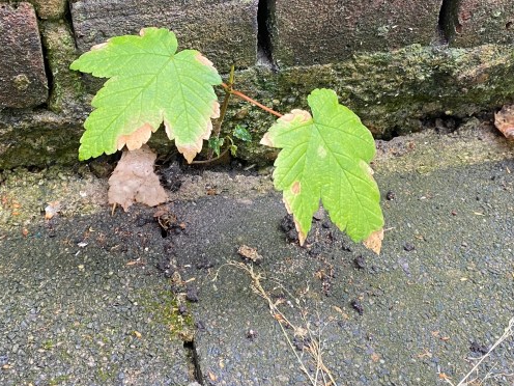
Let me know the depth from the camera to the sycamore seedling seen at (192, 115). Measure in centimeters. 37.3 cm from the camera.
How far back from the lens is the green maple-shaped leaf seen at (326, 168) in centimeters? Looks like 36.8 cm.
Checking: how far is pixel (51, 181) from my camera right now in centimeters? Around 45.5 cm.
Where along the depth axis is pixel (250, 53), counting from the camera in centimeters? It's about 43.5 cm away.
